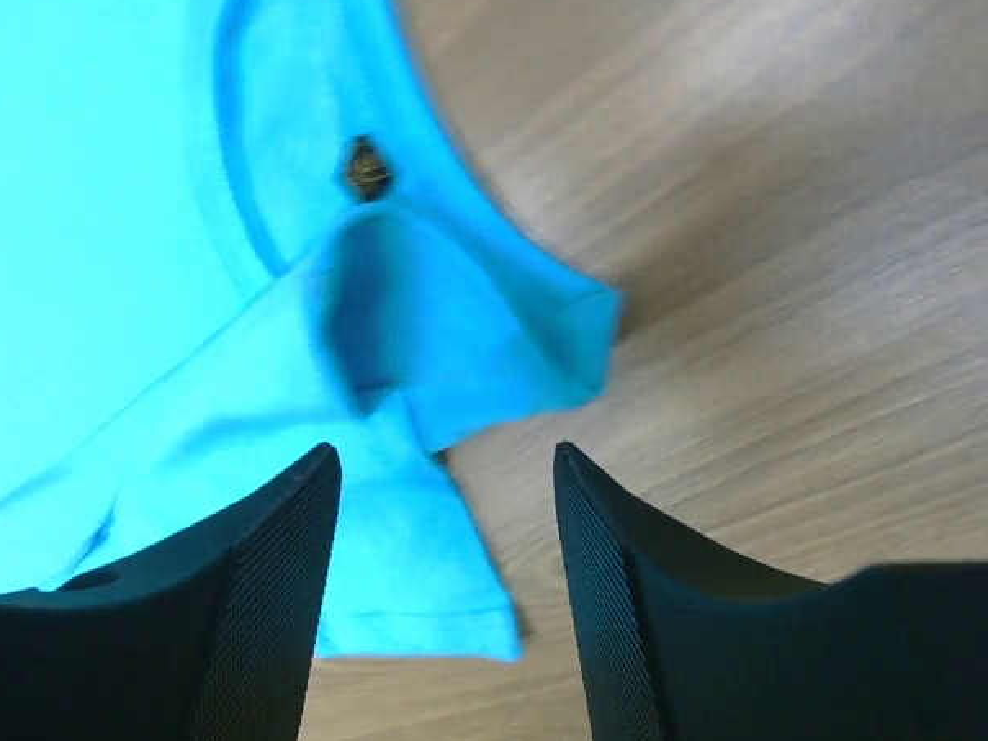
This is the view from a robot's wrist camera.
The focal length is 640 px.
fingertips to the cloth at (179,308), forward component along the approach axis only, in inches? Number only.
3.8
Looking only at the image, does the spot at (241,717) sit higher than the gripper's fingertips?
no
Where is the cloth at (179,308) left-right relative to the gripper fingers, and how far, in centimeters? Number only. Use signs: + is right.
-10.4
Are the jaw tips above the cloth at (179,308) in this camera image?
no
